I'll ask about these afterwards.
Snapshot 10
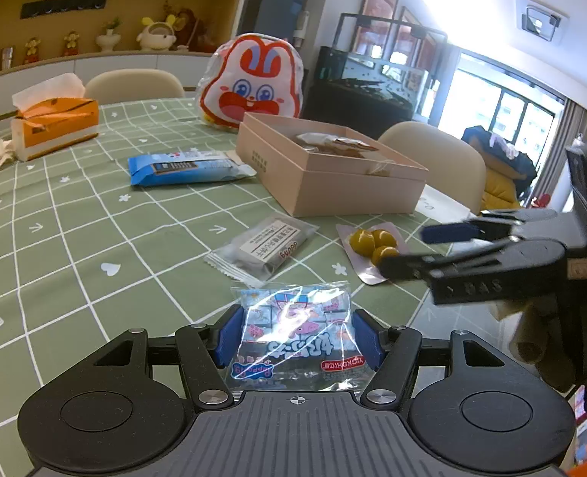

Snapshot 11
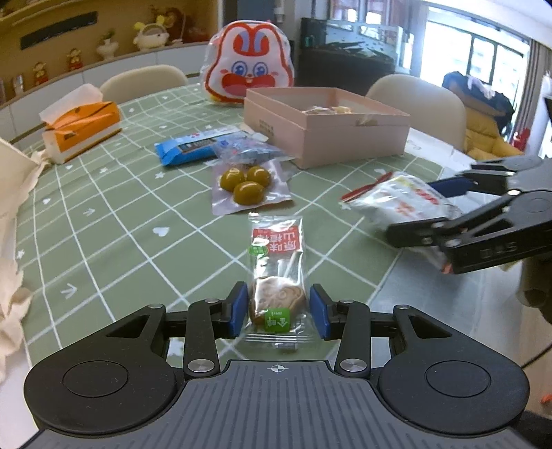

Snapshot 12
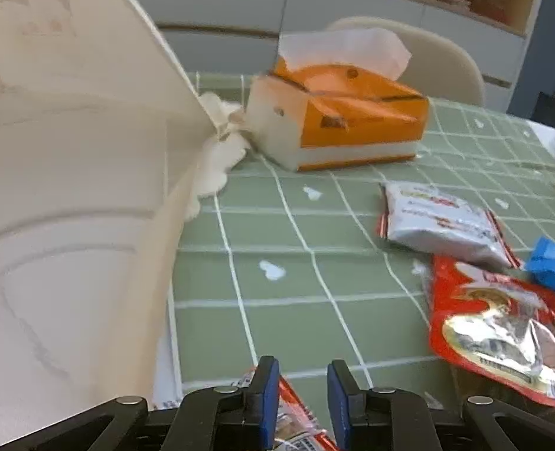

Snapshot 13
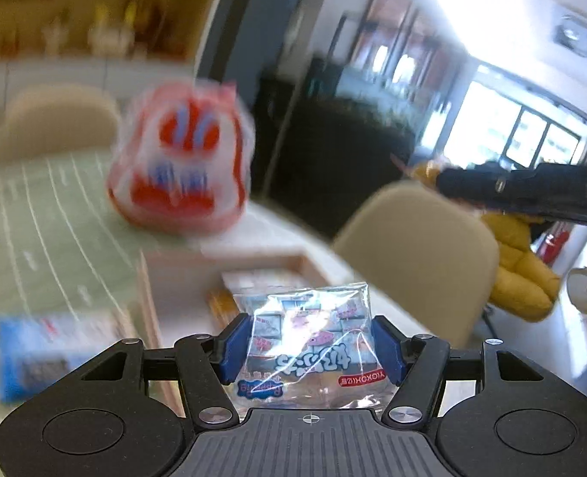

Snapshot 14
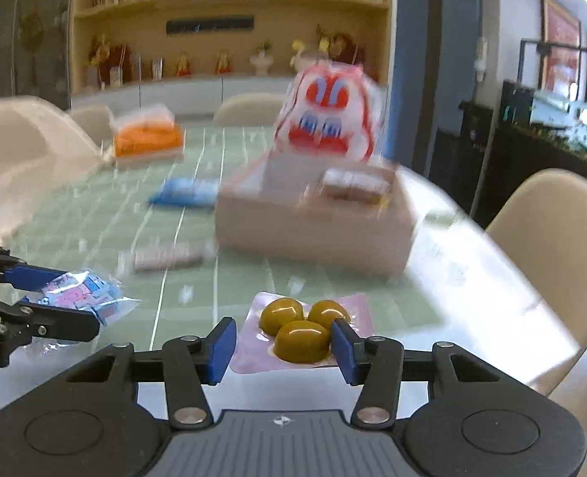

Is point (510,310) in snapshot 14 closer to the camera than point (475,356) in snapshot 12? Nope
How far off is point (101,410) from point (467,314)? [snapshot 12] About 180 millimetres
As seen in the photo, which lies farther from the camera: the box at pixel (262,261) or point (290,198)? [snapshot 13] Point (290,198)
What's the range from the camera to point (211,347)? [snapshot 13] About 100 millimetres
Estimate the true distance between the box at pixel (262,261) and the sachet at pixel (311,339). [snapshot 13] About 235 millimetres
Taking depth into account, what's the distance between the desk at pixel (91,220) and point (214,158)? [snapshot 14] About 328 millimetres
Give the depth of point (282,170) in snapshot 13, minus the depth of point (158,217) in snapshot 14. 2067 millimetres
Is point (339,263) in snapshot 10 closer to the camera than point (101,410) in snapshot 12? Nope
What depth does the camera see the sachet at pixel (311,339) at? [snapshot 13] About 135 millimetres
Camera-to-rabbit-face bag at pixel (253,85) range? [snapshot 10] About 493 millimetres
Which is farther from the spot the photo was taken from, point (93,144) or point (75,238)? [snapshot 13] Point (93,144)
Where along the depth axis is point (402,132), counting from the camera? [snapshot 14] About 2974 millimetres
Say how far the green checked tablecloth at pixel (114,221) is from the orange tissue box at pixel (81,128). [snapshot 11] About 288 millimetres
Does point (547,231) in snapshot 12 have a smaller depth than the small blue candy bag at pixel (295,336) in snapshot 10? Nope
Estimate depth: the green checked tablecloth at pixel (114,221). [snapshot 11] About 221 millimetres
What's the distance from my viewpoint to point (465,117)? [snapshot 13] About 3697 millimetres
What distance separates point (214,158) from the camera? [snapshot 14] About 644 millimetres
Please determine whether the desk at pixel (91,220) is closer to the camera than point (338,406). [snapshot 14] Nope
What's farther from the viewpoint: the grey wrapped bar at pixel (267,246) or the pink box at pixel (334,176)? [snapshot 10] The pink box
